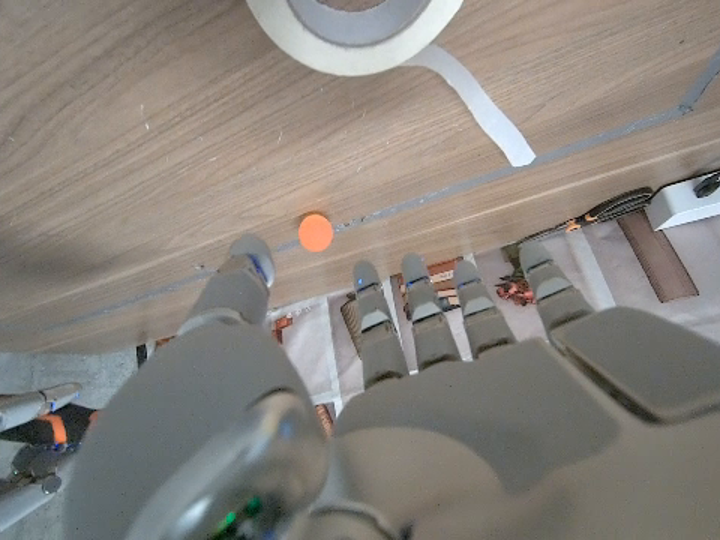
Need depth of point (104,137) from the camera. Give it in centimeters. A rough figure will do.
~27 cm

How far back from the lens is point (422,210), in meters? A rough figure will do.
~0.45 m

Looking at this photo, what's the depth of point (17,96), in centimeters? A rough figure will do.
~23 cm

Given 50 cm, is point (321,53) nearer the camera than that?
Yes

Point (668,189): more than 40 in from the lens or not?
No

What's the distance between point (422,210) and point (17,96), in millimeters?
~379 mm

